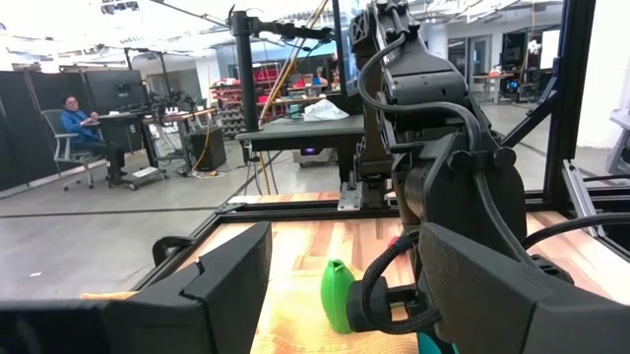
I need the distance between the fingertips and the green toy at (338, 278). I need it in centimetres. Leave out the unit.

29.1

